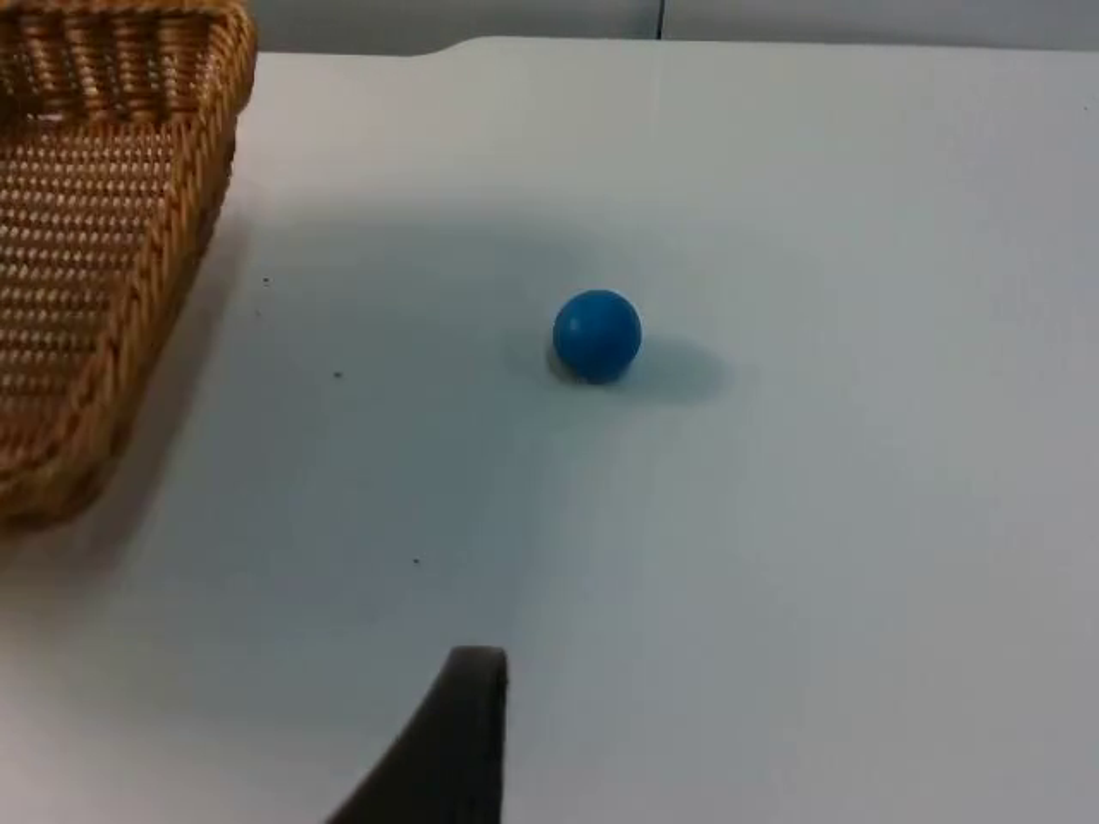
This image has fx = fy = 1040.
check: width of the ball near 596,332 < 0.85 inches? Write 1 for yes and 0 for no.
0

